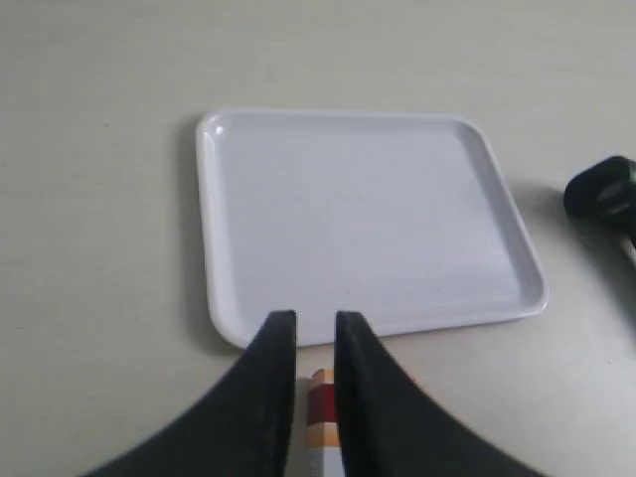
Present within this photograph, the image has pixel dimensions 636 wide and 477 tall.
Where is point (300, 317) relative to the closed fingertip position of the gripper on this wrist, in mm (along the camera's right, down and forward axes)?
(-12, 36, 206)

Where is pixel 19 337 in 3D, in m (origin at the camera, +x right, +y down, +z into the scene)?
(-0.168, 0.068, 0.279)

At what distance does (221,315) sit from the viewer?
0.31m

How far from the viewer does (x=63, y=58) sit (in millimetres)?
385

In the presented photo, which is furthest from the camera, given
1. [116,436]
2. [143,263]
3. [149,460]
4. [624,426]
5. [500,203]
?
[500,203]

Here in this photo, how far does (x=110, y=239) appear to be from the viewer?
321mm

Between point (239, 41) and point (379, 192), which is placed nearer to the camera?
point (379, 192)

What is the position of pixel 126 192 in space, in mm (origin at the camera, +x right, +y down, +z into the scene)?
(-131, -17, 341)

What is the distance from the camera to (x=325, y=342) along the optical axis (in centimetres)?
31.5

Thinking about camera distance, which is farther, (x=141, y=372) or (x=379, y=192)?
(x=379, y=192)

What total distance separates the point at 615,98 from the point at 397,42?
263 mm

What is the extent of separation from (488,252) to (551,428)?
5.16 inches

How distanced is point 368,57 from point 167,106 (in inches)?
8.08

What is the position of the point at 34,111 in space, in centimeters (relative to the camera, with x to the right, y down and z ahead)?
(-20.2, -7.5, 35.4)

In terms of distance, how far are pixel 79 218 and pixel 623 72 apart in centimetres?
61.0

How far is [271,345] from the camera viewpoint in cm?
9.6

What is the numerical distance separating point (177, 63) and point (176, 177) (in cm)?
11.6

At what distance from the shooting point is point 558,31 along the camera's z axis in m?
0.60

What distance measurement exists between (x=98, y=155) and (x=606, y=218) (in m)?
0.42

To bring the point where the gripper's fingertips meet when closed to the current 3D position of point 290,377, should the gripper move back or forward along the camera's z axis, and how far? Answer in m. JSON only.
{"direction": "back", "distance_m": 0.019}

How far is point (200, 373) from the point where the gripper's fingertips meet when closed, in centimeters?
19.8

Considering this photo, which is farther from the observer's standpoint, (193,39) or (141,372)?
(193,39)

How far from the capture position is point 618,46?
617 millimetres

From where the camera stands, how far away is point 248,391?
8.0 centimetres

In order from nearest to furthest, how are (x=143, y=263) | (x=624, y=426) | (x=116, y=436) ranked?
(x=116, y=436), (x=143, y=263), (x=624, y=426)

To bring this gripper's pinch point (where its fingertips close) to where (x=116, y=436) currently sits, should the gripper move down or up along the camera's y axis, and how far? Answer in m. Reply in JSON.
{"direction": "down", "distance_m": 0.087}

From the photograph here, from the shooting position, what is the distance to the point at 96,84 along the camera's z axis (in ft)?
1.25
